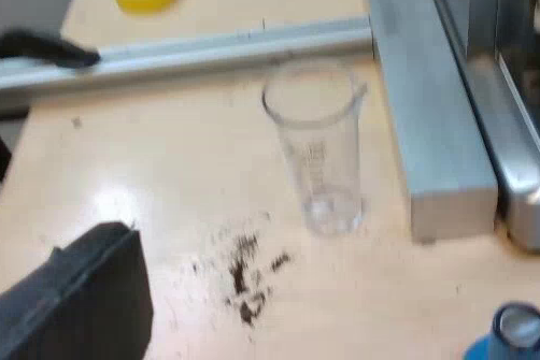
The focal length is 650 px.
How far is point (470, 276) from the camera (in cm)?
38.7
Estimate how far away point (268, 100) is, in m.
0.358
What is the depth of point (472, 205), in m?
0.389
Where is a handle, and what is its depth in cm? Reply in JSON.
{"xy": [16, 42], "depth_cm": 54.5}
